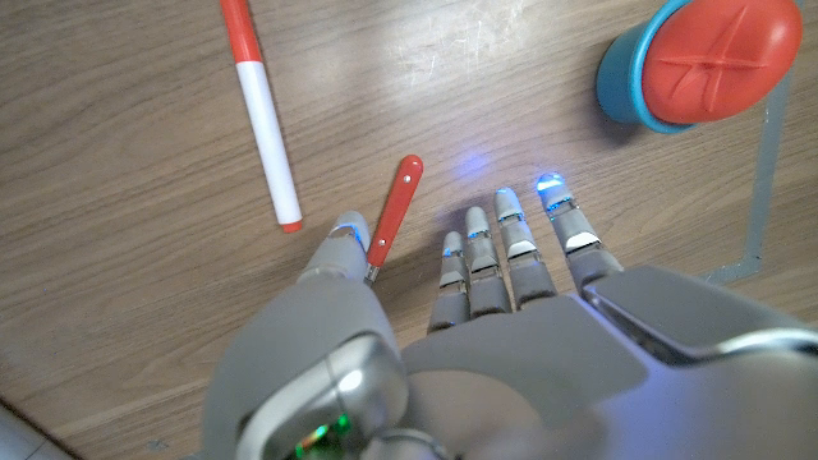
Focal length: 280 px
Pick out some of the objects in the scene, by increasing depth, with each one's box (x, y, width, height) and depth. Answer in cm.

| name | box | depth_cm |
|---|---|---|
| red plastic lid | [643, 0, 160, 124] | 15.0 |
| red and white marker | [221, 0, 81, 233] | 17.8 |
| blue cup | [597, 0, 97, 134] | 19.1 |
| red and white marker | [366, 155, 57, 130] | 21.1 |

